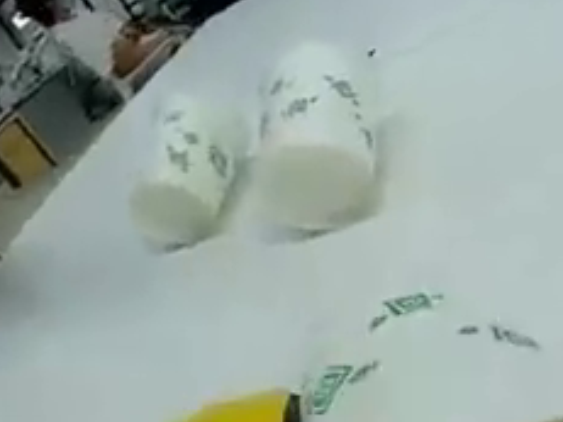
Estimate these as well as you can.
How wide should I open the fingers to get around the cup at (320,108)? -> 2.2 inches
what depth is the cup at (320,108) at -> 9.9 inches
